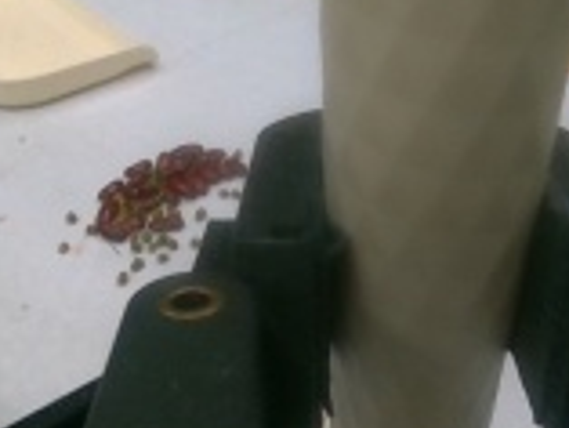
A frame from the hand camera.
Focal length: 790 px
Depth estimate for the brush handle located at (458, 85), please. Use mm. 69 millimetres
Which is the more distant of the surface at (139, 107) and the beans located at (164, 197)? the surface at (139, 107)
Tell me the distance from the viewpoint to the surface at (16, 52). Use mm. 489 millimetres
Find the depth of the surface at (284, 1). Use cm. 54.9 centimetres
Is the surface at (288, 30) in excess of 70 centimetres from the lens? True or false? false
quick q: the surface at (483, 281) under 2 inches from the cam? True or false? false
